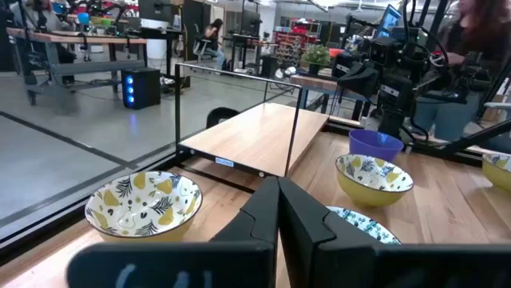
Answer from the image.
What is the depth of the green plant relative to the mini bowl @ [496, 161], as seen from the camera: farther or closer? Farther
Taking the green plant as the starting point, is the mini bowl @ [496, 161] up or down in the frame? Down
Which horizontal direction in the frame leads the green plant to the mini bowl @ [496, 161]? Right
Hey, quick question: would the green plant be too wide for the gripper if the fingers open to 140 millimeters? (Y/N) Y
